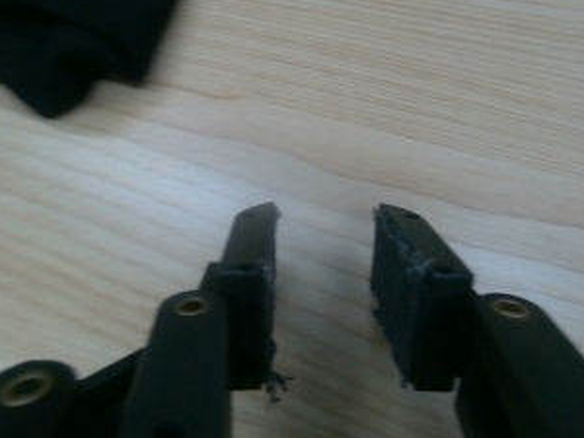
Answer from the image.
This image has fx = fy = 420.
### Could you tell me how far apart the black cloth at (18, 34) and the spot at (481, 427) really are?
It comes to 179 millimetres.

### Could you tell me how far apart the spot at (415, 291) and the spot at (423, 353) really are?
It comes to 12 millimetres.

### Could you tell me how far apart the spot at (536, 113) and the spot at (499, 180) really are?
It comes to 30 millimetres.

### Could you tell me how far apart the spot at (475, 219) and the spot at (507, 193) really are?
It comes to 13 millimetres.

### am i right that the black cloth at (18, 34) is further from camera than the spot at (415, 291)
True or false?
true

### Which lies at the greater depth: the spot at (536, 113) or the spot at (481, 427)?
I think the spot at (536, 113).

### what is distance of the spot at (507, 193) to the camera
Depth: 124 millimetres.

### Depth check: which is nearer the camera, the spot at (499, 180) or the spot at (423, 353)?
The spot at (423, 353).

